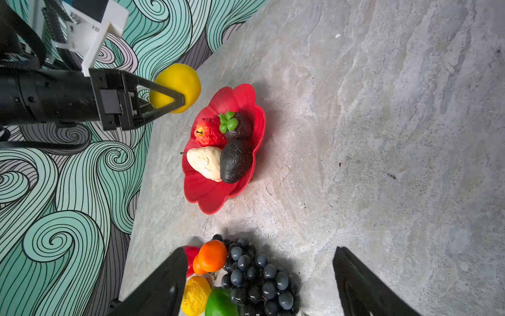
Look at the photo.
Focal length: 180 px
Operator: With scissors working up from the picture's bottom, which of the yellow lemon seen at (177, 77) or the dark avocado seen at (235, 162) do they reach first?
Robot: The dark avocado.
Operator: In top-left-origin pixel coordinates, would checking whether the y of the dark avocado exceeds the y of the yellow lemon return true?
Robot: Yes.
